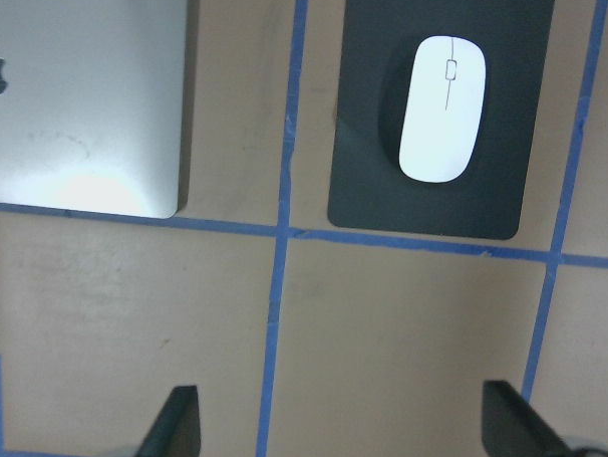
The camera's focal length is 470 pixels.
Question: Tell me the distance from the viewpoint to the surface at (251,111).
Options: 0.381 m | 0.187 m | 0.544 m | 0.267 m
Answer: 0.381 m

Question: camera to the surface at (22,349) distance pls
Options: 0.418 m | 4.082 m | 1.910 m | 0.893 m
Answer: 0.418 m

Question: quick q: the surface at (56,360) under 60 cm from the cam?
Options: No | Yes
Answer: Yes

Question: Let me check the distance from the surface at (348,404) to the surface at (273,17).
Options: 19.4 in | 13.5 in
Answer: 13.5 in

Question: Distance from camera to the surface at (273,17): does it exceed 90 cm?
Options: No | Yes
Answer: No

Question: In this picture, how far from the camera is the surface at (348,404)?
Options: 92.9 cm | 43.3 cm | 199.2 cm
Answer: 43.3 cm

